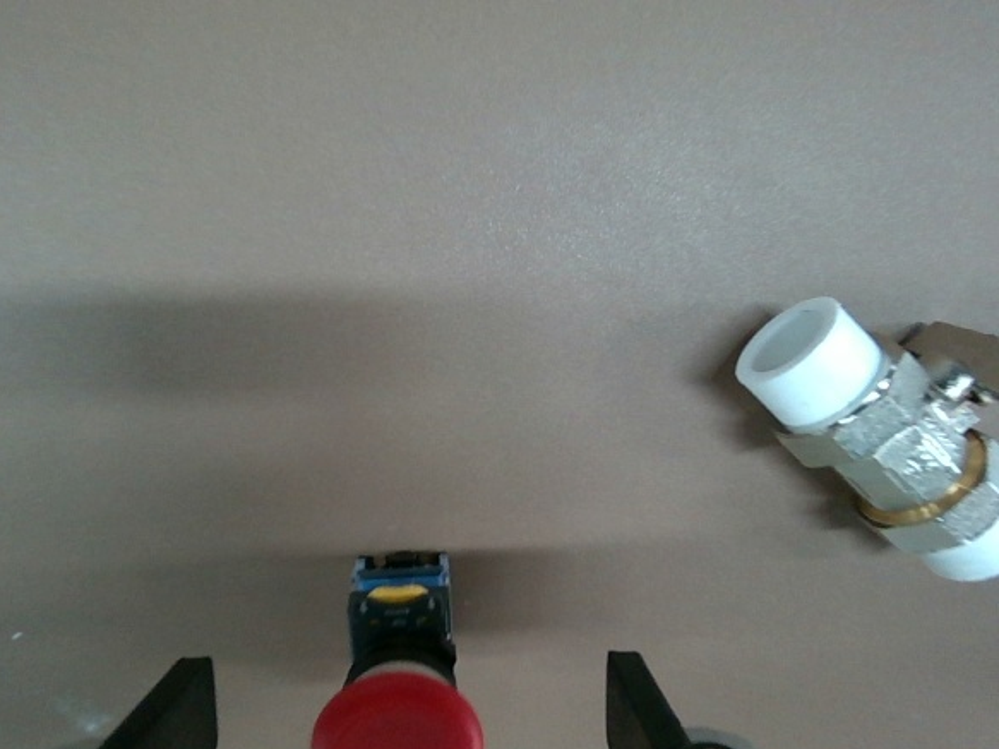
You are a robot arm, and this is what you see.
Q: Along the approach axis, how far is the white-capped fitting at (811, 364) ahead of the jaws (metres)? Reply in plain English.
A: Along the gripper's pointing direction, the white-capped fitting at (811, 364) lies ahead of the fingertips by 0.032 metres.
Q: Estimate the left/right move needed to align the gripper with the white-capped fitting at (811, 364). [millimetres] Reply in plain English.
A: To line the gripper up with the white-capped fitting at (811, 364), it needs to move 112 millimetres right.
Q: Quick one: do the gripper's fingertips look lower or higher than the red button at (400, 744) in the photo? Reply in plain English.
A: In the photo, the gripper's fingertips appear higher than the red button at (400, 744).
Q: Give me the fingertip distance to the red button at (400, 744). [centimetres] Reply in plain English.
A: Measured at the fingertips, my distance to the red button at (400, 744) is 1.9 centimetres.
